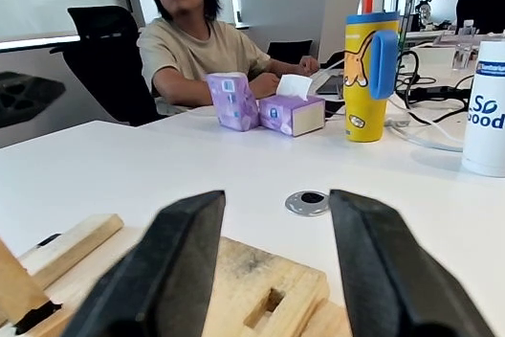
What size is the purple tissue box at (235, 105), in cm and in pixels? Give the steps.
Real size ~ 12.3 cm
Edge pixels: (226, 73), (243, 130)
Apparent size = sqrt((243 - 226)**2 + (130 - 73)**2) = 59 px
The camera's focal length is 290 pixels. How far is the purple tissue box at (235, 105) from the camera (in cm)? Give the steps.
Distance = focal length * real size / apparent size = 290 * 12.3 / 59 = 60.5 cm
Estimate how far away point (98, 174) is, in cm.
49.8
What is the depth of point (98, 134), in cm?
72.9
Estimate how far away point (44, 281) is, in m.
0.267
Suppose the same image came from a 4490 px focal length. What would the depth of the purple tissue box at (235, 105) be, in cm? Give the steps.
Distance = focal length * real size / apparent size = 4490 * 12.3 / 59 = 936.1 cm
